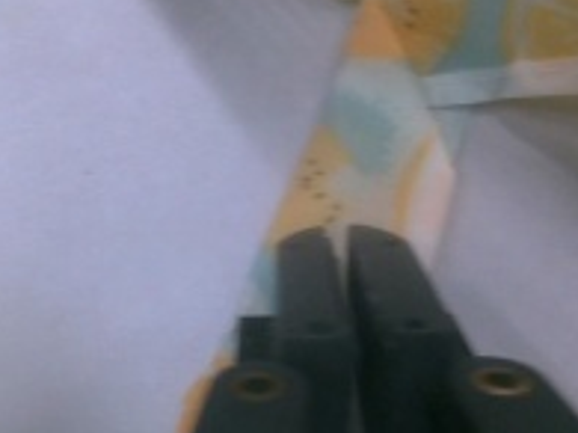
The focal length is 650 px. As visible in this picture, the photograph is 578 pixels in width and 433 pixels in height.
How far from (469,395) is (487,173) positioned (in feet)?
0.187

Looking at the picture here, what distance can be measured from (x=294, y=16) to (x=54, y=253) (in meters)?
0.075

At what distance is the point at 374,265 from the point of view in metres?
0.087

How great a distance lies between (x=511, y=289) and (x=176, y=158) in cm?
6.9

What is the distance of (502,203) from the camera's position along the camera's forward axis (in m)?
0.120

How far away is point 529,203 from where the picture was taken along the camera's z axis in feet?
0.405

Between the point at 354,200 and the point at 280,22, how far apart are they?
0.062 m

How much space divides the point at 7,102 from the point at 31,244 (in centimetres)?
3.7

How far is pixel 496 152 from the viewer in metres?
0.114

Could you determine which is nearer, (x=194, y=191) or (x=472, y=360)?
(x=472, y=360)

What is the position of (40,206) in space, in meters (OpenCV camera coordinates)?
(-0.050, -0.002, 0.128)

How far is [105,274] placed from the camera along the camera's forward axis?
12.0 cm

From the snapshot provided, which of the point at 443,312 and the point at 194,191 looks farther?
the point at 194,191

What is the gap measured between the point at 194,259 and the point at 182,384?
0.077ft

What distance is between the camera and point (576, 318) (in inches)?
4.39

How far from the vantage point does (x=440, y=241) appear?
0.353 ft

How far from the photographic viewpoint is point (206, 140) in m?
0.134

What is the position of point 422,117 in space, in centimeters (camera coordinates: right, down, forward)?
(2.4, -1.8, 11.6)

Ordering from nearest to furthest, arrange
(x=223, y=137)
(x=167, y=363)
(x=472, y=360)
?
(x=472, y=360) < (x=167, y=363) < (x=223, y=137)

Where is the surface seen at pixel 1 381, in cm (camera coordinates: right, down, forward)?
(-5.1, 2.9, 11.1)

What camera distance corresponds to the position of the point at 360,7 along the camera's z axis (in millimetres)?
141

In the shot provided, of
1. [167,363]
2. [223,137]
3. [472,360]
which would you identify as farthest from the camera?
[223,137]

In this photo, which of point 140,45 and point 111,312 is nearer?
point 111,312
